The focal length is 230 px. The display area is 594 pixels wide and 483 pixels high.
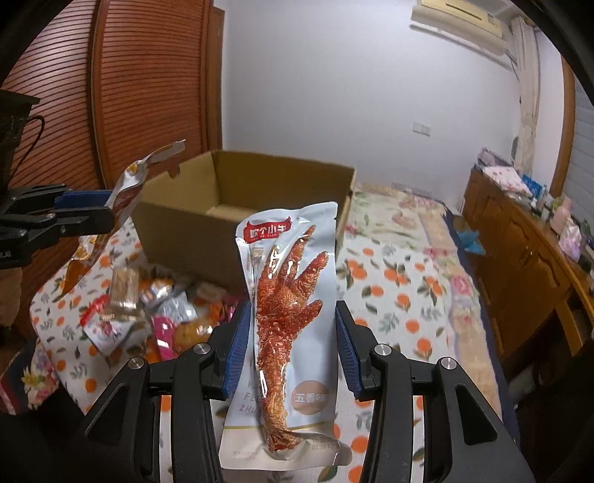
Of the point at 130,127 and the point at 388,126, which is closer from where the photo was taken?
the point at 130,127

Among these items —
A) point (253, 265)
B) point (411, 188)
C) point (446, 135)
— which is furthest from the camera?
point (411, 188)

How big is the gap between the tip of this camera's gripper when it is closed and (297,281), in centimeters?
1.8

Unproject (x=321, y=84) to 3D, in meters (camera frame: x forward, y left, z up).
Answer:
(1.622, -0.261, 1.402)

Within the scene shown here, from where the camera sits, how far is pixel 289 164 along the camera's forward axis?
406 millimetres

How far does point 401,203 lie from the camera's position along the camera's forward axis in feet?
3.959

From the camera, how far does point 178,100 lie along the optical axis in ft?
2.954

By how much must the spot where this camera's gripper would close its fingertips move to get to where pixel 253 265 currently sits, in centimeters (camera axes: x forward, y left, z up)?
(0.1, 2.3, 2.5)

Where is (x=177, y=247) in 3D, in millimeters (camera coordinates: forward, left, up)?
(279, 153, -2)

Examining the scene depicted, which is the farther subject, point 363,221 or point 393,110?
point 393,110

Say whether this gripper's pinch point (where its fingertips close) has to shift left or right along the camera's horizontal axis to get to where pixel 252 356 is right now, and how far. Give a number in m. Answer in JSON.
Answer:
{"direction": "left", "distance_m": 0.021}

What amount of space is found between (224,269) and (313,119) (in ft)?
6.490

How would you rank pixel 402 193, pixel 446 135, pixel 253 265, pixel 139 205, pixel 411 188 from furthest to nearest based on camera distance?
pixel 411 188, pixel 446 135, pixel 402 193, pixel 139 205, pixel 253 265

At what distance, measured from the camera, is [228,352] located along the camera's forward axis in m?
0.073

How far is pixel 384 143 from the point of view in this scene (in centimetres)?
176.3

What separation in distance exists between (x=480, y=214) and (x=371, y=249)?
1.703 metres

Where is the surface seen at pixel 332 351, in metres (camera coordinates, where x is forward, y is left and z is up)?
(0.101, -0.019, -0.051)

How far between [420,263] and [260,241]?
0.336 m

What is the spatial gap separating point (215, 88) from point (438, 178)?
2.282m

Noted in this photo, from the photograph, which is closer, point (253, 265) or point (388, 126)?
point (253, 265)

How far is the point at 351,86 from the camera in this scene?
5.101 feet

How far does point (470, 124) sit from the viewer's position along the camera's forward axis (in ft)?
4.357

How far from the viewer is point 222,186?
1.565 feet

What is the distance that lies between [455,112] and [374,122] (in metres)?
0.779

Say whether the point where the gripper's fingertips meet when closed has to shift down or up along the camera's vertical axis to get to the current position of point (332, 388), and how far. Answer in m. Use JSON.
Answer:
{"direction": "down", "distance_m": 0.031}

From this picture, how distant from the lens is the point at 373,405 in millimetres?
181
